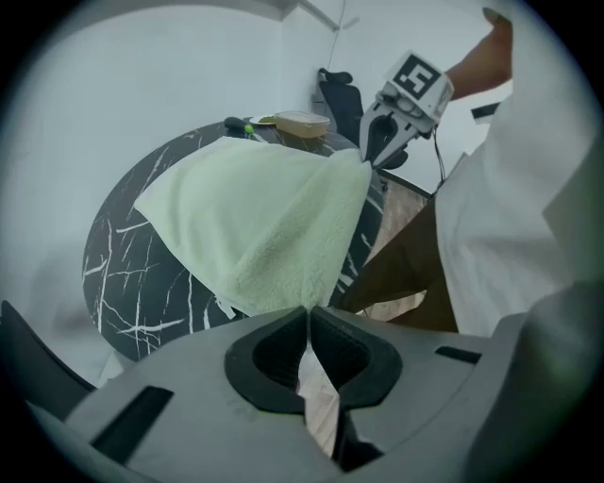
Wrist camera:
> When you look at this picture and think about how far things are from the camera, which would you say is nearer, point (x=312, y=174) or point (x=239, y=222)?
point (x=239, y=222)
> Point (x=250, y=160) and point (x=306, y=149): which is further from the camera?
point (x=306, y=149)
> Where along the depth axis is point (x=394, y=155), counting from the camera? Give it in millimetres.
196 millimetres
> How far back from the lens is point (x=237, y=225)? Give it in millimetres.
170 millimetres
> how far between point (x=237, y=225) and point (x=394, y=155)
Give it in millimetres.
272 millimetres
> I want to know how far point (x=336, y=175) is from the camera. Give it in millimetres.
211 millimetres
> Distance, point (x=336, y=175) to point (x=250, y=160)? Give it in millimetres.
169 millimetres
